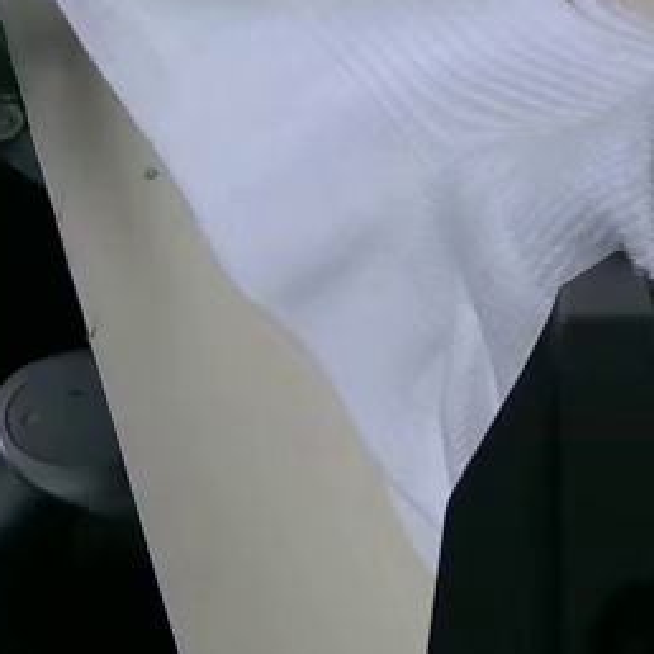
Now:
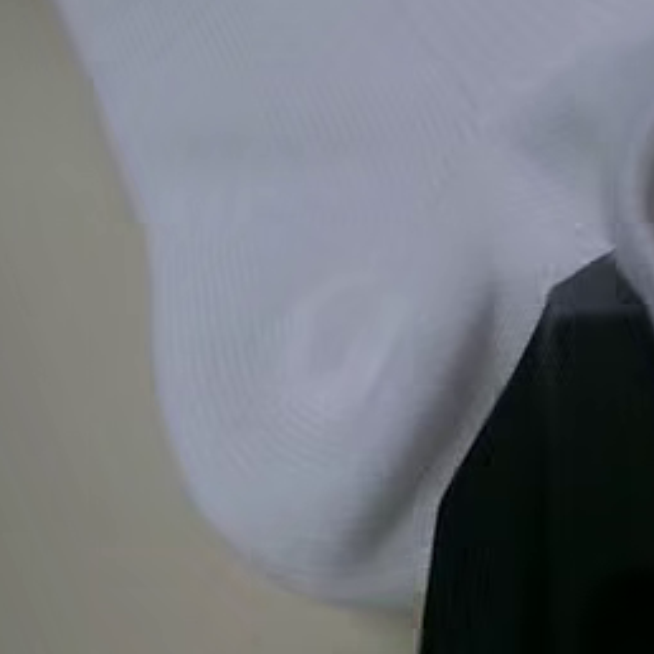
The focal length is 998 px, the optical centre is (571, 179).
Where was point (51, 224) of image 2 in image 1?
[261, 359]
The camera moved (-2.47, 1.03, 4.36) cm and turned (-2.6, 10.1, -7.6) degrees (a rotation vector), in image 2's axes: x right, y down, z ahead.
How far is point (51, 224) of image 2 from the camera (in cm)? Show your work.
Same point in image 1: (261, 359)
Lens distortion: small
Without the rotation = (261, 359) rotated by (2.6, -10.1, 7.6) degrees = (38, 267)
Parallax in y = 267 − 224 = 43 px
Pixels from centre = 267 − 179 = 88 px
Depth = (focal length × move down − pixels from centre × move ahead) / parallax = (998 × 1.03 − 88 × 4.36) / 43 = (1027.94 − 383.68) / 43 = 644.26 / 43 = 15.0 cm
